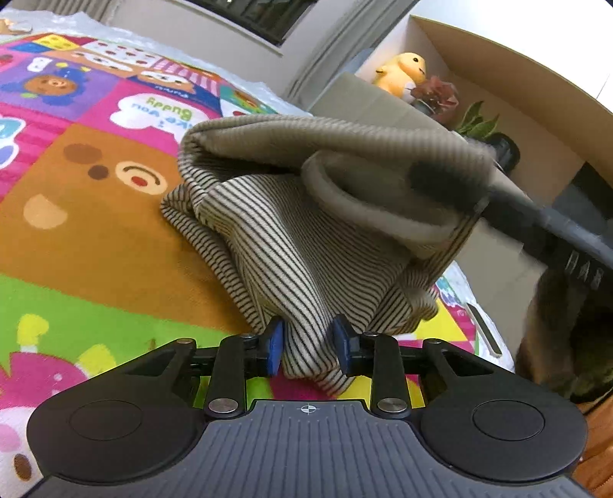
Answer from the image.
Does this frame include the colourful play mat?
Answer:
Yes.
